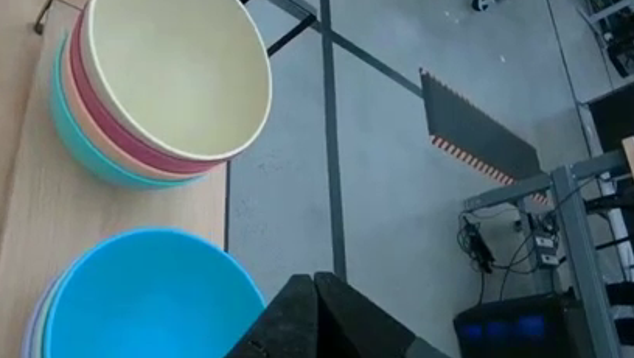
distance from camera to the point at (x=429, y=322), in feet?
7
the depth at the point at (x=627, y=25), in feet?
19
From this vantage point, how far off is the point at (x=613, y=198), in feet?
8
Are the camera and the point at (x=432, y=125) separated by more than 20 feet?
No.
